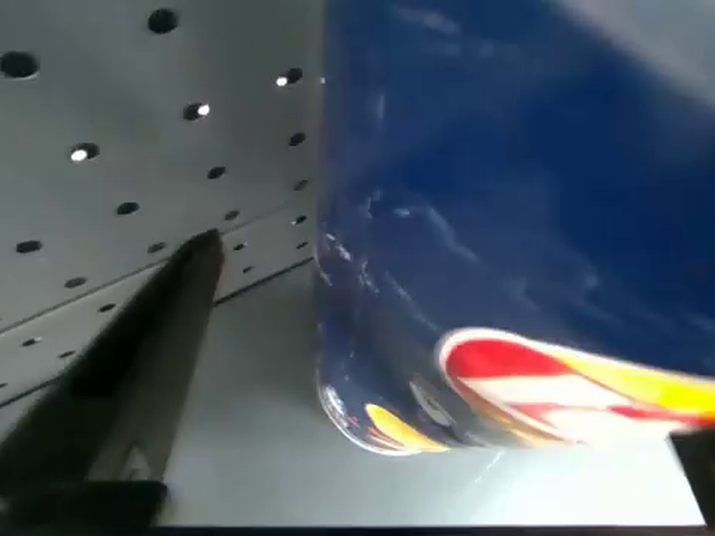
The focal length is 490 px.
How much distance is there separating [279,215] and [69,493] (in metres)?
0.116

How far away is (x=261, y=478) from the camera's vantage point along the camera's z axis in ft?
0.593

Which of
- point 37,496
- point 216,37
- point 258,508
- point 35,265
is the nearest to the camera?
point 37,496

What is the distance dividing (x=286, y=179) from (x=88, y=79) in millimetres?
69

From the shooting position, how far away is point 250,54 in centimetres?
10.3

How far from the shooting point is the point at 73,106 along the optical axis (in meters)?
0.092

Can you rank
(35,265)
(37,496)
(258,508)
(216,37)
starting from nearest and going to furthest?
(37,496) < (216,37) < (35,265) < (258,508)

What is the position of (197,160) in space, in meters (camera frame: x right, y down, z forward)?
(-0.039, -0.027, 0.122)

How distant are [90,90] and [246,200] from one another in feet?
0.204

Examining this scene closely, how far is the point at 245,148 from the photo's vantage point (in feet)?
0.420

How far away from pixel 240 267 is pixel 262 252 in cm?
1.0

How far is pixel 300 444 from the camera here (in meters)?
0.187

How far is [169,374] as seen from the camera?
0.092 metres

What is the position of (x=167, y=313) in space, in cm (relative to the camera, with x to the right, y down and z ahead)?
(-3.6, 0.9, 9.4)

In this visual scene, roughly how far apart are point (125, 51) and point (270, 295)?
0.127 m

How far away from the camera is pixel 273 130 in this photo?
5.03 inches

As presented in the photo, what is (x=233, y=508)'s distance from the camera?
176 mm

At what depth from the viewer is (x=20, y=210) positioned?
107 millimetres

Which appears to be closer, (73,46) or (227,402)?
(73,46)

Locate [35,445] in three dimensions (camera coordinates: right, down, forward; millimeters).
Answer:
(-45, 25, 69)

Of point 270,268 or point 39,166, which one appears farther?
point 270,268

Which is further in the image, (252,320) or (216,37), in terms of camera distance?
(252,320)

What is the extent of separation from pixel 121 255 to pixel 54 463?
8.3 cm
